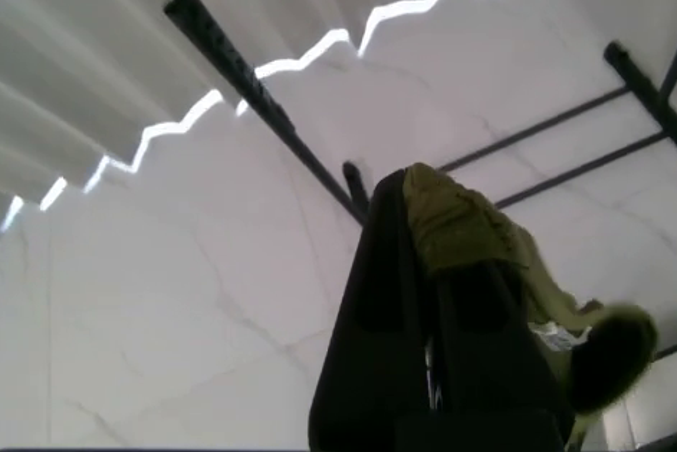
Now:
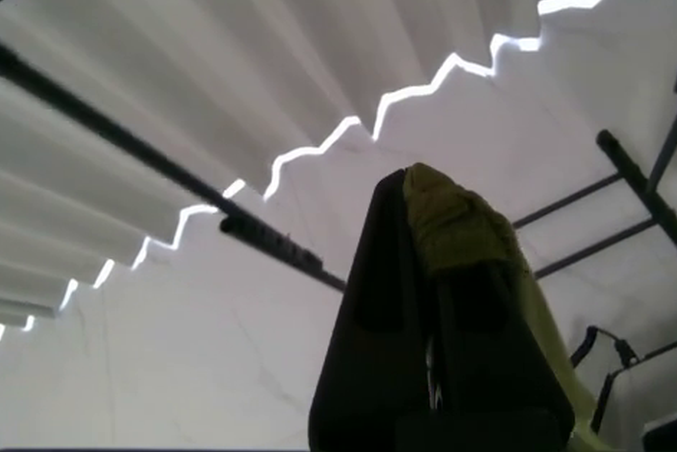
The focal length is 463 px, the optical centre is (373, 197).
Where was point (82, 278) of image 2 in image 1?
[28, 197]
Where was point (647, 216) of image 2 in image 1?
[656, 130]
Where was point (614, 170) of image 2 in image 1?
[621, 83]
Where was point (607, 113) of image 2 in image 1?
[616, 27]
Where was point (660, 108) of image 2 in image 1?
[673, 24]
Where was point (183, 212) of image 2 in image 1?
[147, 130]
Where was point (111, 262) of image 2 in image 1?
[62, 181]
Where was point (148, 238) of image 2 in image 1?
[106, 157]
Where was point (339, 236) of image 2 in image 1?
[317, 154]
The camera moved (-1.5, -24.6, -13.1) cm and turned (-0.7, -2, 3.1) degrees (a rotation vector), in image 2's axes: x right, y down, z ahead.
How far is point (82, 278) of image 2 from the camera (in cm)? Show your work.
In image 1: (28, 197)
Lens distortion: small
Corrected for the turn = (28, 197) rotated by (0.7, 2, -3.1) degrees = (53, 209)
Shift in y = 209 - 278 = -69 px
Pixels from centre = 209 - 197 = 12 px
Depth = (focal length × move down - pixels from centre × move ahead) / shift = (463 × (-24.6) - 12 × (-13.1)) / (-69) = (-11389.8 - (-157.2)) / (-69) = -11232.6 / (-69) = 162.8 cm
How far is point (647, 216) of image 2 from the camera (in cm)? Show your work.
In image 1: (656, 130)
Lens distortion: small
Corrected for the turn = (656, 130) rotated by (0.7, 2, -3.1) degrees = (675, 107)
Shift in y = 107 - 216 = -109 px
Pixels from centre = 107 - 197 = -90 px
Depth = (focal length × move down - pixels from centre × move ahead) / shift = (463 × (-24.6) - (-90) × (-13.1)) / (-109) = (-11389.8 - 1179) / (-109) = -12568.8 / (-109) = 115.3 cm
